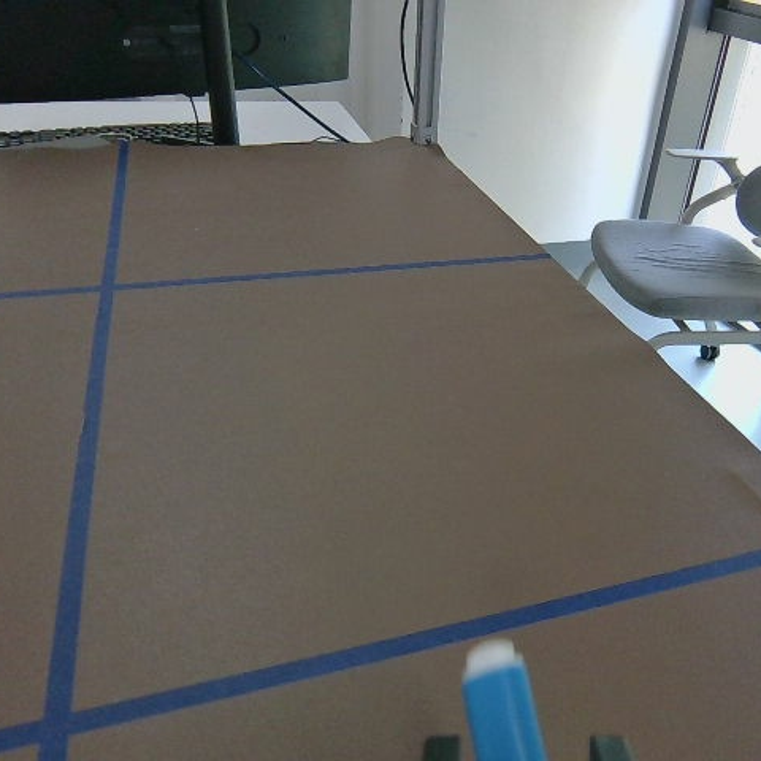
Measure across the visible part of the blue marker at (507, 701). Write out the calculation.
True size ≈ 1.8 cm
Endpoints: (468, 710), (531, 697)
Size in pixels = √((531 - 468)² + (710 - 697)²) = 64 px
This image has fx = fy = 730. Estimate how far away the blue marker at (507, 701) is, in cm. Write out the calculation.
Depth = focal length × true size / size in pixels = 730 × 1.8 / 64 = 20.5 cm
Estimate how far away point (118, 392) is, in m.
0.481
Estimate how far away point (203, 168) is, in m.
0.867
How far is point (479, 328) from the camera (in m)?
0.588
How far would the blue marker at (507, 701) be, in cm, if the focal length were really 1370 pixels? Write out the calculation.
Depth = focal length × true size / size in pixels = 1370 × 1.8 / 64 = 38.5 cm
